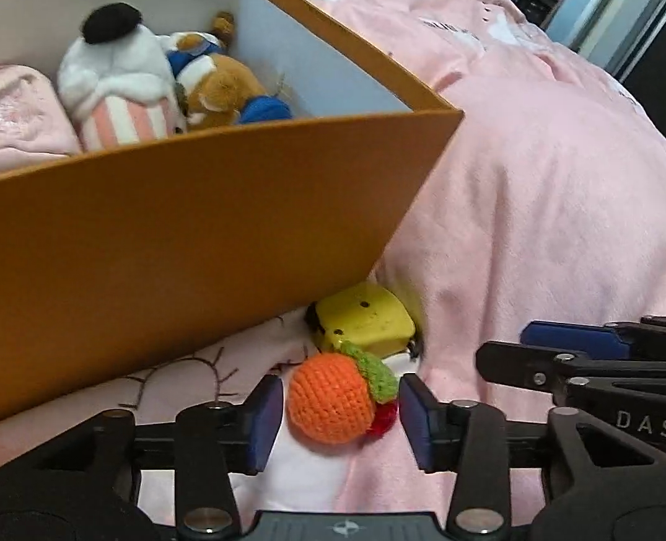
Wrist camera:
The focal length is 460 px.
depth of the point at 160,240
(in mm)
It's roughly 137 mm from the lens.
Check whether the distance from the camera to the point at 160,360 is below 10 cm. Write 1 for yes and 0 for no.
0
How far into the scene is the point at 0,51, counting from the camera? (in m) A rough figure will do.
The point at 0,51 sits about 0.21 m away.
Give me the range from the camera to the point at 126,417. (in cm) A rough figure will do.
9 cm or so.
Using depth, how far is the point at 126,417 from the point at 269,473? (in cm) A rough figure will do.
Around 11 cm.
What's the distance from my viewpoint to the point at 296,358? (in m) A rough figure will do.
I'd estimate 0.23 m.
